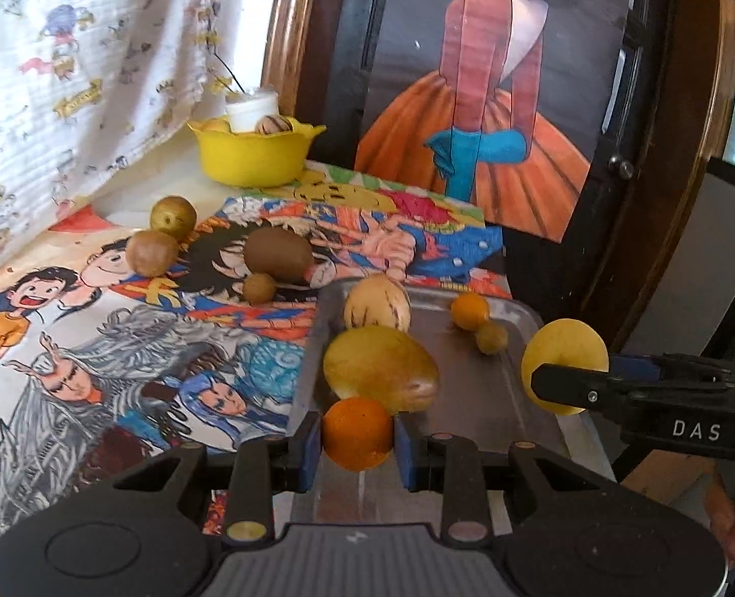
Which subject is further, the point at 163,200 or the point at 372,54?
the point at 372,54

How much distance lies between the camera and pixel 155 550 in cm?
4.4

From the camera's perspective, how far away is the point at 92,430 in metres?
0.156

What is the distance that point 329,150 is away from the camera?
2.910 ft

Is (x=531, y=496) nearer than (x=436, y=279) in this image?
Yes

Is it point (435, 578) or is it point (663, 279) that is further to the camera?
point (663, 279)

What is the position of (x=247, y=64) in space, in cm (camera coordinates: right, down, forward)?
(-22.4, -45.5, 59.6)

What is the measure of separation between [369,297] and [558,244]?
0.873 metres

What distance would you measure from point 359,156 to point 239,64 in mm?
382

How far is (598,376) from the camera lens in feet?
0.479

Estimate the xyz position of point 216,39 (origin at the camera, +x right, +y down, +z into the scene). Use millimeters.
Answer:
(-253, -454, 497)

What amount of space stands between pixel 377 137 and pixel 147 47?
594 millimetres

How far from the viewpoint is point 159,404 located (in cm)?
19.0

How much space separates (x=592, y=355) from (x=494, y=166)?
79.4 centimetres

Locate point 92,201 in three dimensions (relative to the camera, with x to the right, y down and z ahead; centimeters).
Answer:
(-34.9, -13.4, 37.7)

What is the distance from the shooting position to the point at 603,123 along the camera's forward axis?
75.2cm

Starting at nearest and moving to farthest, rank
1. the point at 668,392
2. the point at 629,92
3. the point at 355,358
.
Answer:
the point at 668,392 → the point at 355,358 → the point at 629,92

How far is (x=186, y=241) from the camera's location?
1.242 ft

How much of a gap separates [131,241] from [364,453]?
0.280 meters

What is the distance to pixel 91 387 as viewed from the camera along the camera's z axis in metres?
0.178

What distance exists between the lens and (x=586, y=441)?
0.691 feet

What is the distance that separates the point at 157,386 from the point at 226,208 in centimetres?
32.8

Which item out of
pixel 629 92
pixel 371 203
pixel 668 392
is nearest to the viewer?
pixel 668 392
